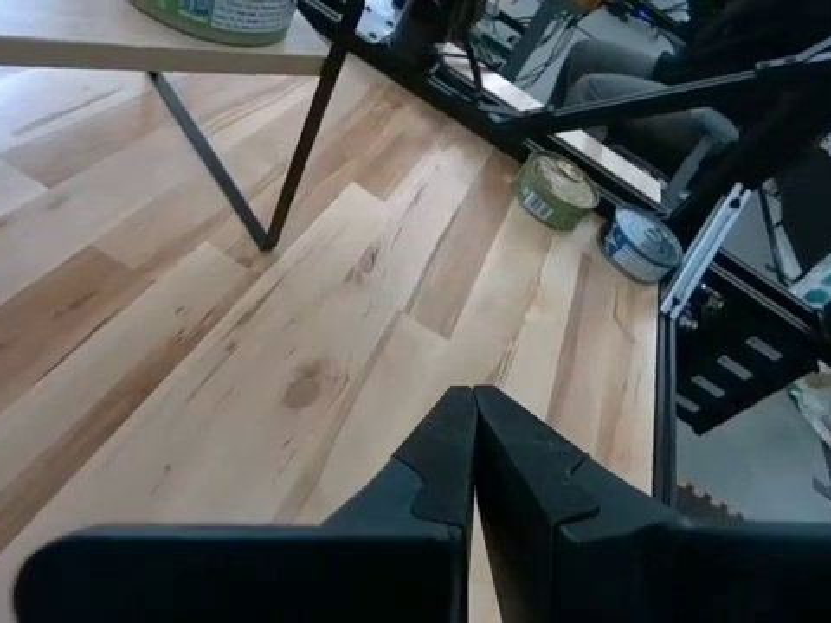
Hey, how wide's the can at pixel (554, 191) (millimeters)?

It's about 78 millimeters across.

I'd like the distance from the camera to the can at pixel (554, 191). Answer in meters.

Somewhere near 0.563 meters.

